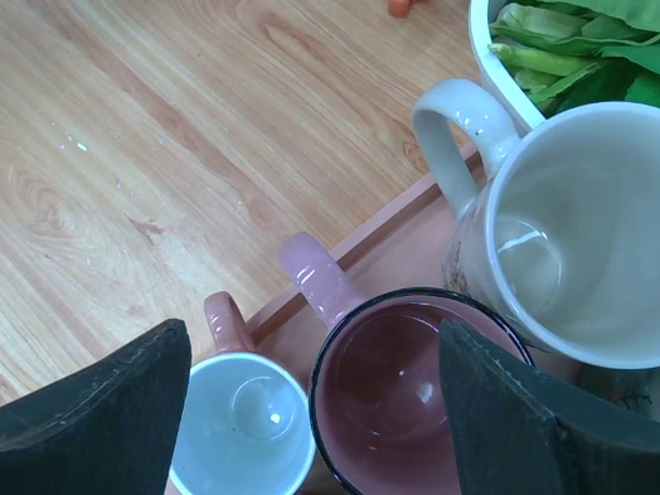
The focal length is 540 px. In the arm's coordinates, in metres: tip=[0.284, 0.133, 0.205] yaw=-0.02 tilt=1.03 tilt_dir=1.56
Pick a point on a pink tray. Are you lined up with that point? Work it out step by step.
Pink tray: pixel (389, 255)
Spot straight below the gripper: (314, 343)
Gap right in the picture: about 0.046 m
Gap up in the picture: about 0.053 m
Picture right, in the arm's axes = (cos(yaw), sin(yaw)) = (cos(-0.02), sin(-0.02)) = (1.000, -0.020)
Picture up, in the arm's axes = (-sin(yaw), cos(yaw)) = (0.020, 1.000)
Move = gap right * picture right + gap up * picture up = 0.046 * (1.000, -0.020) + 0.053 * (0.020, 1.000) = (0.047, 0.052) m
New position = tip + move = (0.284, 0.133) + (0.047, 0.052) = (0.331, 0.185) m
Distance to move = sqrt(0.047^2 + 0.052^2) = 0.070 m
Lined up (within 0.02 m)? 0.070 >= 0.02, so no
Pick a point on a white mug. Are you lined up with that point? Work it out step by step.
White mug: pixel (605, 251)
Spot straight below the gripper: (314, 343)
Gap right in the picture: about 0.147 m
Gap up in the picture: about 0.043 m
Picture right, in the arm's axes = (cos(yaw), sin(yaw)) = (cos(-0.02), sin(-0.02)) = (1.000, -0.020)
Picture up, in the arm's axes = (-sin(yaw), cos(yaw)) = (0.020, 1.000)
Move = gap right * picture right + gap up * picture up = 0.147 * (1.000, -0.020) + 0.043 * (0.020, 1.000) = (0.148, 0.040) m
New position = tip + move = (0.284, 0.133) + (0.148, 0.040) = (0.432, 0.173) m
Distance to move = sqrt(0.148^2 + 0.040^2) = 0.153 m
Lined up (within 0.02 m)? 0.153 >= 0.02, so no
